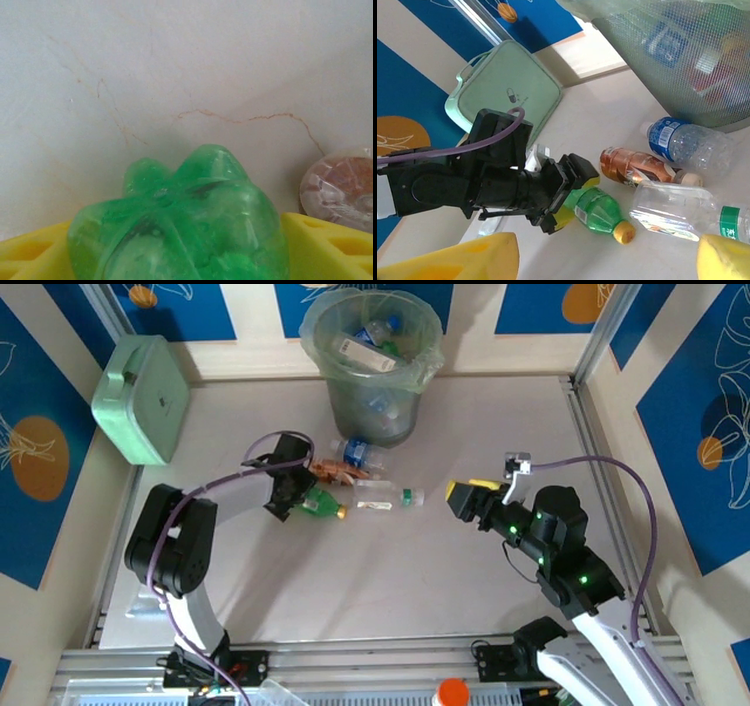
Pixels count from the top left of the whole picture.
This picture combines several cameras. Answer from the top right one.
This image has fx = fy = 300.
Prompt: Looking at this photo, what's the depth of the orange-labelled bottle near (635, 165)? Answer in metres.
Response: About 0.45 m from the camera.

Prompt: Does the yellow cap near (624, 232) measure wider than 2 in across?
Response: no

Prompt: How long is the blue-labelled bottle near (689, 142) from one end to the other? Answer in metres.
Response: Looks like 0.13 m.

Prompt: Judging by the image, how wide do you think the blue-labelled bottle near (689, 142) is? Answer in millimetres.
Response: Roughly 63 mm.

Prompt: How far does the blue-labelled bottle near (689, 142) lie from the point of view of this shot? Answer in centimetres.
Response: Approximately 42 cm.

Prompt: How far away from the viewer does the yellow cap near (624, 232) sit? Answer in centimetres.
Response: Somewhere near 42 cm.

